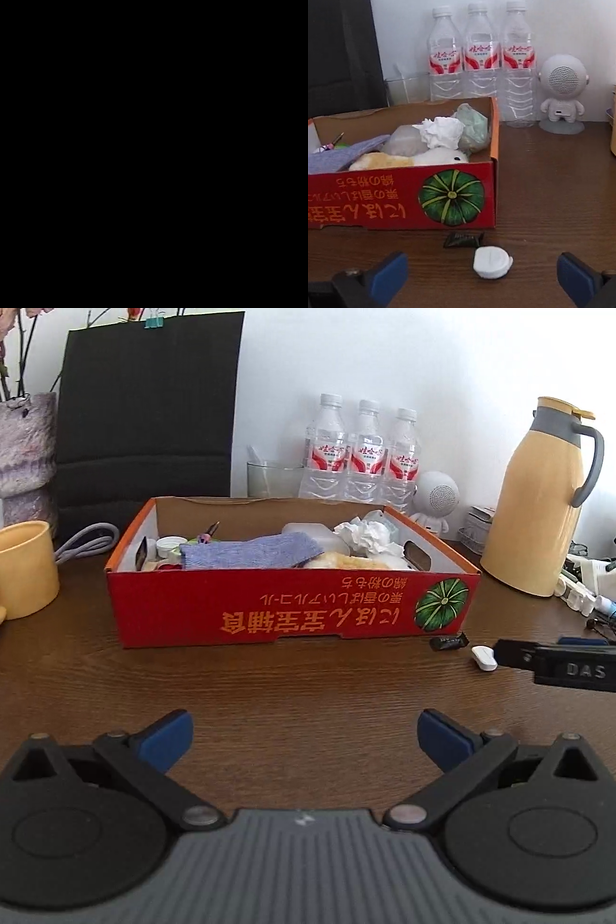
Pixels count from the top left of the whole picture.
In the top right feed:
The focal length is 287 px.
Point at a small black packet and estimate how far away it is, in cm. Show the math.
Location: (463, 239)
Opposite edges: (445, 239), (483, 240)
Apparent span = √((483 − 445)² + (240 − 239)²) = 38 px
Physical span ≈ 3.5 cm
Distance = focal length × physical span ÷ apparent span = 287 × 3.5 ÷ 38 = 26.4 cm
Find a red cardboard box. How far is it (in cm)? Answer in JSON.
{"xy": [358, 204], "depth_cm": 25.7}
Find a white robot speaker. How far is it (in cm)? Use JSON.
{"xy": [561, 92], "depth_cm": 45.0}
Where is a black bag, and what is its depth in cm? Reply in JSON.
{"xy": [316, 57], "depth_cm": 40.3}
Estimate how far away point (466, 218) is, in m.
0.27
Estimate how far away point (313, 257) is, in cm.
24.5
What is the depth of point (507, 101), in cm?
48.7
